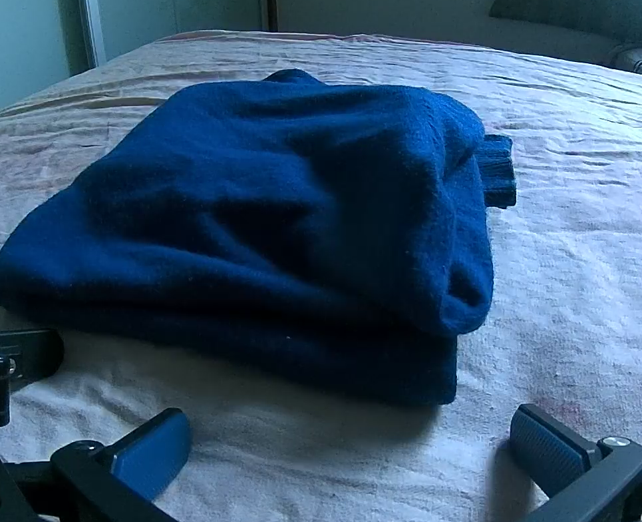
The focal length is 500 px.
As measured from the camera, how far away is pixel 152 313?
17.2 centimetres

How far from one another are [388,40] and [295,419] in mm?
672

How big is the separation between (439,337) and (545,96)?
1.320 feet

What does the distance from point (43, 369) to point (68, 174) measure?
0.697 ft

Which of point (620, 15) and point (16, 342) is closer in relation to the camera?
point (16, 342)

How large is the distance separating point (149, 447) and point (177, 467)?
2.6cm

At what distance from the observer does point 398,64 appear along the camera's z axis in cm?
54.5

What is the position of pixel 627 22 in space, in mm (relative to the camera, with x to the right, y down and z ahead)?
(876, -724, 1134)

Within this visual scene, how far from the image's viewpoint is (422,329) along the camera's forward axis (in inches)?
5.76

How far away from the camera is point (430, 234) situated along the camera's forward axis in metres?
0.155

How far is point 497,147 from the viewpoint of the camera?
0.891 feet

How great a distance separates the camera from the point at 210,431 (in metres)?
0.143

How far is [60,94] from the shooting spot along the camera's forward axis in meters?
0.542

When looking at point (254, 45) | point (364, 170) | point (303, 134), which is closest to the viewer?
point (364, 170)

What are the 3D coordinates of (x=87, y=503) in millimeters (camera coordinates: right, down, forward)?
(-40, 39, 69)

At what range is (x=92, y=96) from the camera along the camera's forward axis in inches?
19.09

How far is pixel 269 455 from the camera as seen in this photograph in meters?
0.136

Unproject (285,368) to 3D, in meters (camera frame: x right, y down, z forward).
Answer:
(-0.012, 0.034, 0.157)

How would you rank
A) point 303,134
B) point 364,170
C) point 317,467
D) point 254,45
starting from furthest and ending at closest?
1. point 254,45
2. point 303,134
3. point 364,170
4. point 317,467

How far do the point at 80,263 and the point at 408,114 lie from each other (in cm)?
15.6

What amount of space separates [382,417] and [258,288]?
5.8 centimetres

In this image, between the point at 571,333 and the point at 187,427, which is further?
the point at 571,333
